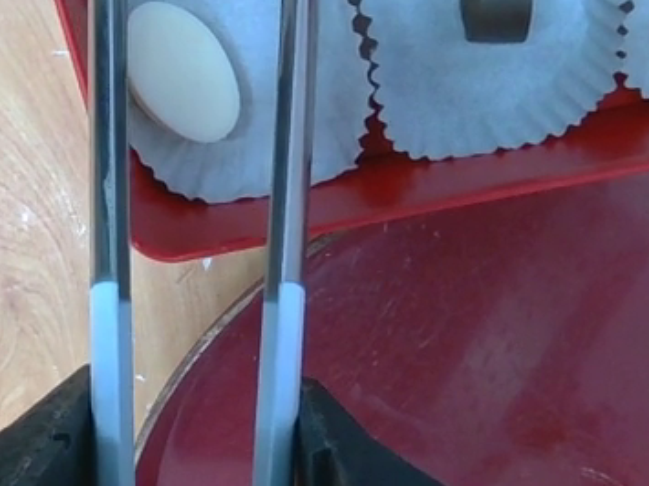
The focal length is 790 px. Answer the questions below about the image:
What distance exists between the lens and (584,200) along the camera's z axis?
0.793 feet

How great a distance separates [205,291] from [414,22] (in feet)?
0.33

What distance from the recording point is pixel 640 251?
24.8cm

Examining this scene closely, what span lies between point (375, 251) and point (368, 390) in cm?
4.9

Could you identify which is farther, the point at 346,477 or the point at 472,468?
the point at 472,468

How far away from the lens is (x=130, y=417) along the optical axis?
4.70 inches

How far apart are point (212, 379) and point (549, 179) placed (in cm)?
12.5

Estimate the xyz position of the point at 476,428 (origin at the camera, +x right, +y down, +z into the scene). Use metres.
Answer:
(0.050, 0.062, 0.267)

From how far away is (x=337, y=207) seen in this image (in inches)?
7.84

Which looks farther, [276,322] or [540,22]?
[540,22]

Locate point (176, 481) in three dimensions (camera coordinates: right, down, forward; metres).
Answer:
(-0.052, 0.084, 0.267)

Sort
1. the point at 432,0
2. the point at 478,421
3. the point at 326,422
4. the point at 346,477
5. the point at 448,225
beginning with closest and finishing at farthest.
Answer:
1. the point at 346,477
2. the point at 326,422
3. the point at 432,0
4. the point at 448,225
5. the point at 478,421

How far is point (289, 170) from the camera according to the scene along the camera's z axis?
0.411ft

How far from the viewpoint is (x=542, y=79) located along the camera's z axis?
0.22 metres

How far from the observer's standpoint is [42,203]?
235 millimetres

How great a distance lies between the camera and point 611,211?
243mm

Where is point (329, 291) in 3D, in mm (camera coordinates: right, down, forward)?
(1, 15, 246)

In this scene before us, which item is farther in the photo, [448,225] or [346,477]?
[448,225]

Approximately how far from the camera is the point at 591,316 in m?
0.26

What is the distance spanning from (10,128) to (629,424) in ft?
0.72

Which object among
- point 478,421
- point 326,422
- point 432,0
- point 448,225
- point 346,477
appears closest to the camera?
point 346,477

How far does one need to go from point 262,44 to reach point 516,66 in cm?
6.7

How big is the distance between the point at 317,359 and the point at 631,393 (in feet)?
0.34
